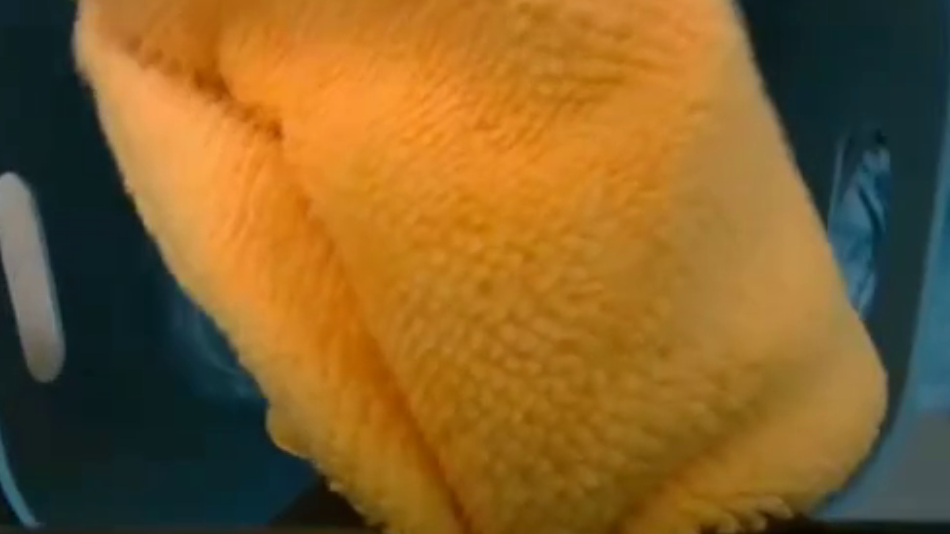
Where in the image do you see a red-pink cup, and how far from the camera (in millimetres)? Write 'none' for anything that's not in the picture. none
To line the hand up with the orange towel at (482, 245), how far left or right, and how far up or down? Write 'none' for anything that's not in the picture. Left by 5 mm; up by 39 mm
